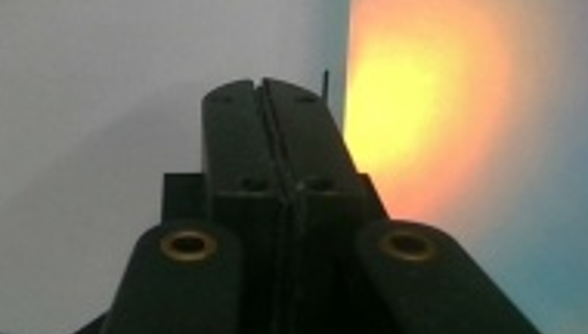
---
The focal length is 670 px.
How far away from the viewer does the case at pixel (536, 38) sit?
approximately 13.8 cm
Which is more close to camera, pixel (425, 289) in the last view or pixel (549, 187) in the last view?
pixel (425, 289) in the last view
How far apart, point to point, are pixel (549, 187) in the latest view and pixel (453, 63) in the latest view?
approximately 2.8 cm
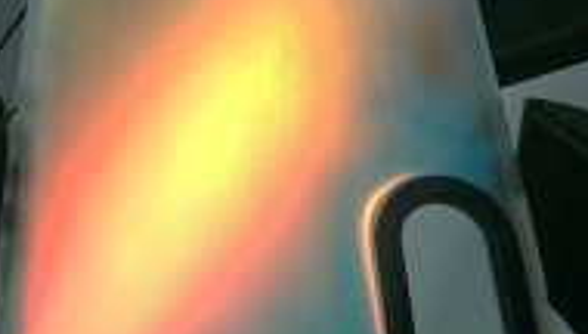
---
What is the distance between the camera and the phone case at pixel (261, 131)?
approximately 8.7 cm
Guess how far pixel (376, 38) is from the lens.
approximately 9.5 cm
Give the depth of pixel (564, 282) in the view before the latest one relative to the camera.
approximately 11.9 cm
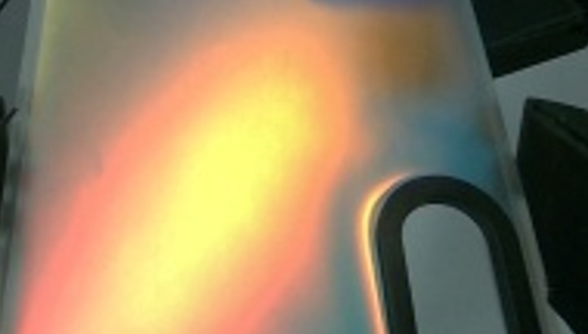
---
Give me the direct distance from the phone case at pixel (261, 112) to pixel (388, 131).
approximately 1.7 cm
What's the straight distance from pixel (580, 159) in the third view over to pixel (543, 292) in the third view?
approximately 1.7 cm
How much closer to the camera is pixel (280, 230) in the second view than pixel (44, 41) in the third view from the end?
3.5 cm
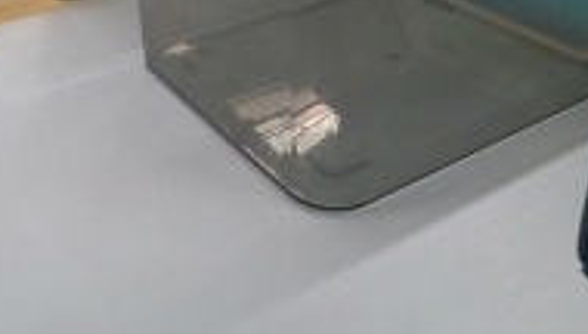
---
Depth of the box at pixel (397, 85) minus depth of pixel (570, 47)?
approximately -5.8 cm
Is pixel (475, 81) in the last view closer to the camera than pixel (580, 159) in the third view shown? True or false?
false
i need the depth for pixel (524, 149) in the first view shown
approximately 12.7 cm
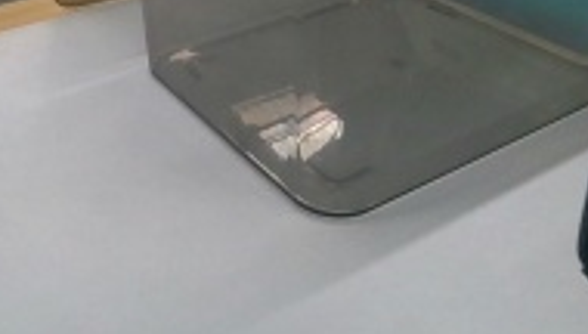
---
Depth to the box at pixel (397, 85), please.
approximately 24.1 cm
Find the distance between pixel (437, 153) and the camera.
approximately 27.7 cm
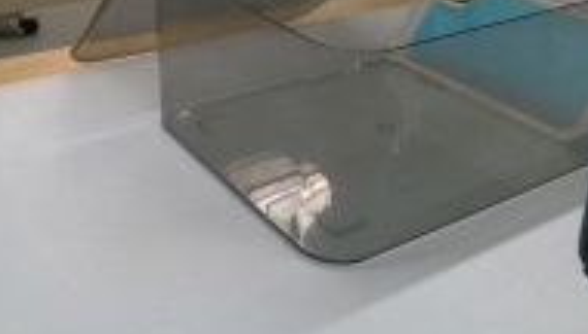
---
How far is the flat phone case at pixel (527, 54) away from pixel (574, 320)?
approximately 10.7 cm
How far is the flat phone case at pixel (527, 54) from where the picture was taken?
approximately 29.7 cm
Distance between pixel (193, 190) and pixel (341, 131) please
approximately 10.5 cm
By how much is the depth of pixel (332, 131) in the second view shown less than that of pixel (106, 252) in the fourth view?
15.5 cm
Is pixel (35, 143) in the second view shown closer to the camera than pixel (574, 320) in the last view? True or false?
true
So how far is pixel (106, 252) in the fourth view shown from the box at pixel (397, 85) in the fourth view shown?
approximately 12.0 cm
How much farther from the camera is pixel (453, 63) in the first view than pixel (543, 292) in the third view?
4.6 cm
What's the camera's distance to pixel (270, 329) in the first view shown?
approximately 8.0 cm
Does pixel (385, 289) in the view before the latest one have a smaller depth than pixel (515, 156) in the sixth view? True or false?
true
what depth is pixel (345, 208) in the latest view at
approximately 27.7 cm
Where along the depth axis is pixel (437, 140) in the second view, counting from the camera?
approximately 9.0 cm
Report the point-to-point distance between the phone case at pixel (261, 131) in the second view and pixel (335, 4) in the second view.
approximately 2.3 cm
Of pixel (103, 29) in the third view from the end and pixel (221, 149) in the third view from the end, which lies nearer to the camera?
pixel (221, 149) in the third view from the end
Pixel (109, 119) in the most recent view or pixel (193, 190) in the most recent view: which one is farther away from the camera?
pixel (109, 119) in the most recent view
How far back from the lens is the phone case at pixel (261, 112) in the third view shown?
approximately 9.0 cm
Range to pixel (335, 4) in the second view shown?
approximately 9.6 cm
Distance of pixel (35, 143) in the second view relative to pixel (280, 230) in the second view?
approximately 3.3 cm
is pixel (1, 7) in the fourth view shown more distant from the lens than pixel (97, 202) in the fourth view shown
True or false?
true
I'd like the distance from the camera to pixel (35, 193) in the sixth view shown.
approximately 32.1 cm
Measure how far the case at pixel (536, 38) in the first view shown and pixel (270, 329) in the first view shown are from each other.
approximately 8.8 cm
